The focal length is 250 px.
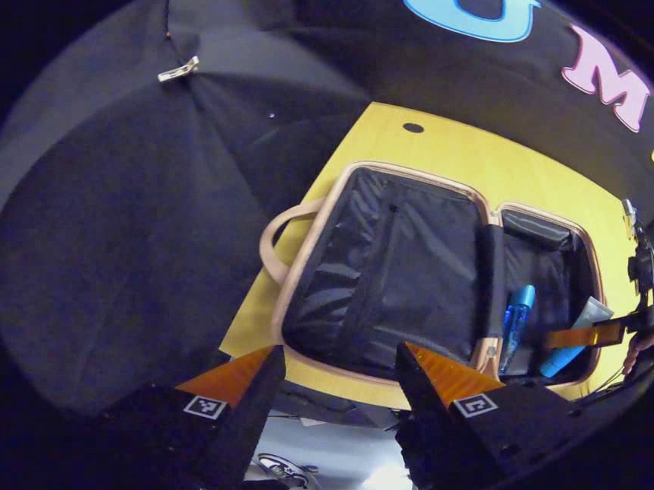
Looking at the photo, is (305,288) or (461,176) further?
(461,176)

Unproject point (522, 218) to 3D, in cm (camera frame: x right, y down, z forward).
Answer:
(31.4, -4.7, 30.4)

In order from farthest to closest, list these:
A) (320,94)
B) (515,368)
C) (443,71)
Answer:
(320,94), (443,71), (515,368)

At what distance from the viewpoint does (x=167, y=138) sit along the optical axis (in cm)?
41.2

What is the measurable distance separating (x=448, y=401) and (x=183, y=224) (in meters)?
0.613

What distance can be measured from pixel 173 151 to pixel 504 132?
867 millimetres

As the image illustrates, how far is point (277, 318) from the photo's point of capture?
0.237 meters

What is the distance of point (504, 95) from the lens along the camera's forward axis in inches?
14.74

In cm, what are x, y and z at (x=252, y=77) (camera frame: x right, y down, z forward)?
(-19.8, -47.2, 45.7)

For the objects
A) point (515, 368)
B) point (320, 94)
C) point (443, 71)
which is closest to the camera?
point (515, 368)

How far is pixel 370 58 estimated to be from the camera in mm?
441

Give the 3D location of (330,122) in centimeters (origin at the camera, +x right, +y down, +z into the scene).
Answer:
(0.5, -41.5, 65.3)

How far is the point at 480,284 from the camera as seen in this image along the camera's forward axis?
0.826ft

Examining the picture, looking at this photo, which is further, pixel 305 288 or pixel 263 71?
pixel 263 71

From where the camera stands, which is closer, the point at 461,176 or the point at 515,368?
the point at 515,368

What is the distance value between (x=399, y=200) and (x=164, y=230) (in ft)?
1.686

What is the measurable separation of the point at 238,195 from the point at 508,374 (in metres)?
0.692

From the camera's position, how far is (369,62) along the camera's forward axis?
1.492 ft

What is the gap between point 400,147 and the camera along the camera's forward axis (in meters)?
0.491

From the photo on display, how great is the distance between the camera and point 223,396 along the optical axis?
3.05 inches

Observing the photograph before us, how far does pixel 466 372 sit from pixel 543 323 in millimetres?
293

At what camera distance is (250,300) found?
1.029 ft

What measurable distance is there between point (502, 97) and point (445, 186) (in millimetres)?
416
